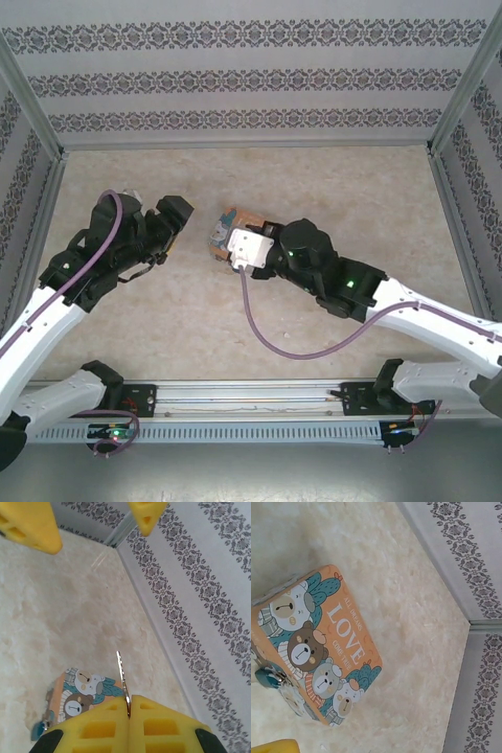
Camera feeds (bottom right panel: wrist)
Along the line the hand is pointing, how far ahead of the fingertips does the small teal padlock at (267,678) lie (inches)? 8.2 inches
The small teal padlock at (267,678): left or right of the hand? left
